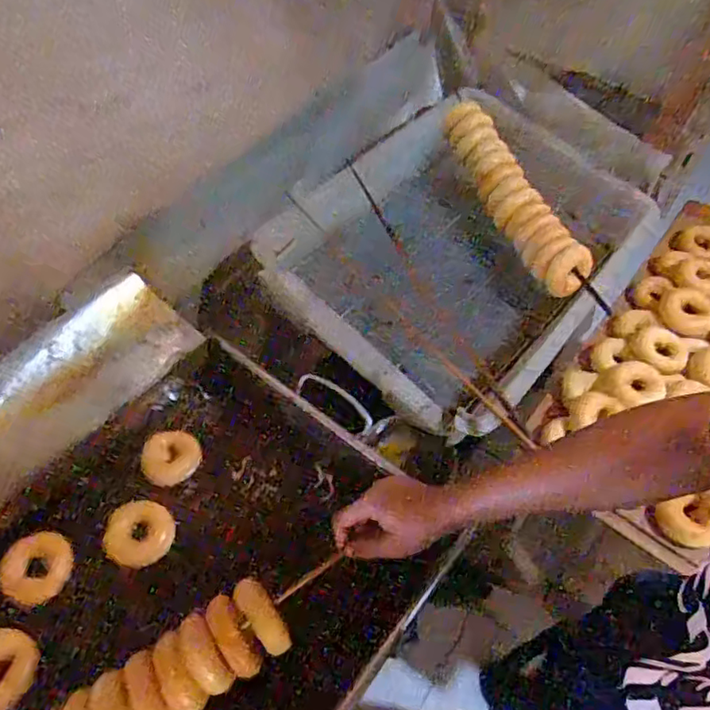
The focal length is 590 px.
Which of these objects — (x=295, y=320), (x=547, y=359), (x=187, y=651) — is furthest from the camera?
(x=547, y=359)

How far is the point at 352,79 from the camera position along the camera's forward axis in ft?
2.736

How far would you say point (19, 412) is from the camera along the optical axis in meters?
0.795

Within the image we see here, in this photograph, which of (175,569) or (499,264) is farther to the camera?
(499,264)

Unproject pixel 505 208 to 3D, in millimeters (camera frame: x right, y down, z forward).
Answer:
(275, -268, 1087)

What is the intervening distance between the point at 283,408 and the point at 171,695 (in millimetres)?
369

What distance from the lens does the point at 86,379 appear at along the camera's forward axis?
84.1cm

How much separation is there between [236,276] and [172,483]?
1.074ft

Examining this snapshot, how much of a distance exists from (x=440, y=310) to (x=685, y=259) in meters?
0.518

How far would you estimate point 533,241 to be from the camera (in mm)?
1049

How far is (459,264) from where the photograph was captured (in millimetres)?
1065

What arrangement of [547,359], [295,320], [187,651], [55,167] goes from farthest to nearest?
1. [547,359]
2. [295,320]
3. [55,167]
4. [187,651]

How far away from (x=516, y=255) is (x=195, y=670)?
31.63 inches

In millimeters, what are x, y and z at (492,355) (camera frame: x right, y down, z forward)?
(244, 1, 1055)

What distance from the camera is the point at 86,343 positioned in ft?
2.767

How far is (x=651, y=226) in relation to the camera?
1.169m

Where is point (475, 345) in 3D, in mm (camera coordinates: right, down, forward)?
(215, -16, 1060)

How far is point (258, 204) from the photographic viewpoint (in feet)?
3.174

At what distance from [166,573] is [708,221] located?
3.845 feet

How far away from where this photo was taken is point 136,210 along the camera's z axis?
876 mm

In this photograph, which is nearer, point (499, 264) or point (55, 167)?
point (55, 167)

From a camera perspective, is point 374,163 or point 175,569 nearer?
point 175,569

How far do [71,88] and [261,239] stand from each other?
0.353 meters
